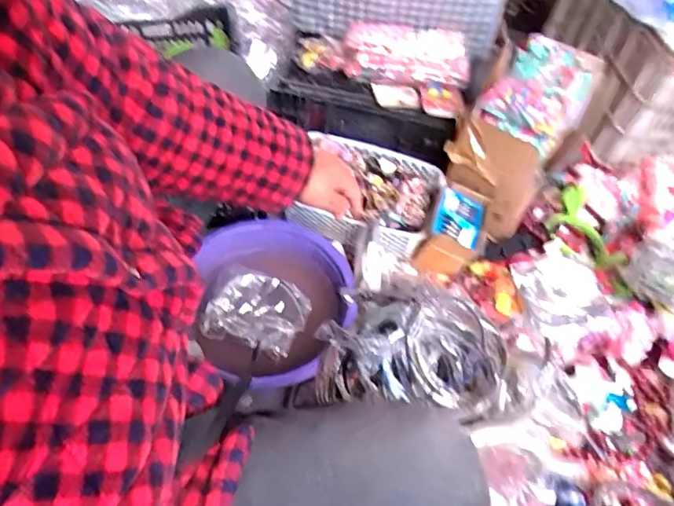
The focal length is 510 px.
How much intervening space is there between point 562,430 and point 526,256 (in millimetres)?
338

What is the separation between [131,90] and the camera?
39.8 cm

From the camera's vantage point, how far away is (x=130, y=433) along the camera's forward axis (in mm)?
231

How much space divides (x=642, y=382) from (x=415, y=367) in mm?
432

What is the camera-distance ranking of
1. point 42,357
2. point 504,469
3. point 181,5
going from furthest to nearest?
point 181,5 → point 504,469 → point 42,357

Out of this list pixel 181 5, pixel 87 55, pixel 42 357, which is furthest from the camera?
pixel 181 5

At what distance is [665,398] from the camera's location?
2.769ft

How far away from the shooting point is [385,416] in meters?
0.36

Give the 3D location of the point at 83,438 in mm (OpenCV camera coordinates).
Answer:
(-106, 78, 213)

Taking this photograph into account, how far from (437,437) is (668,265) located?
0.74m

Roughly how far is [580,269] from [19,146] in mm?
937

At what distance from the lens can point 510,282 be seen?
0.95 m

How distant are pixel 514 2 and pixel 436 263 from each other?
1099 millimetres

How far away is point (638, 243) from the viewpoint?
39.32 inches

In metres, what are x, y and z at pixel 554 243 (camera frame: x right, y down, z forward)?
(0.415, -0.017, 0.971)

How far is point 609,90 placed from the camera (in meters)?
0.95

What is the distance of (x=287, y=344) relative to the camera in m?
0.81

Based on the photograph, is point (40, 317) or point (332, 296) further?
point (332, 296)

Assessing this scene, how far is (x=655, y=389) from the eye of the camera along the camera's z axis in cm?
85.6

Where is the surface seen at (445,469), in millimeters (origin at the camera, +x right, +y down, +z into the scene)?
(70, 139, 327)

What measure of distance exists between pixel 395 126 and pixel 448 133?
0.367 ft

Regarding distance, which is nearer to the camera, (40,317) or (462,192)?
(40,317)

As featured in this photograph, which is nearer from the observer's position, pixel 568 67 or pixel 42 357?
pixel 42 357
